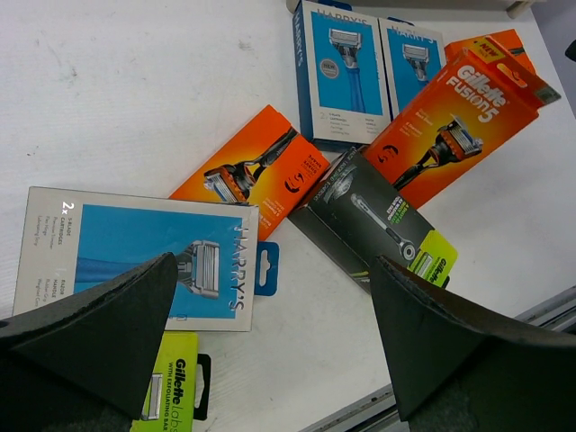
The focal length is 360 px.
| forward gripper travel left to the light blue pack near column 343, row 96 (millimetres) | 307 |
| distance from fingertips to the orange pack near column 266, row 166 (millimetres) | 246 |
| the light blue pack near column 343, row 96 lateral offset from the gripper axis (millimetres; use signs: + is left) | -70 |
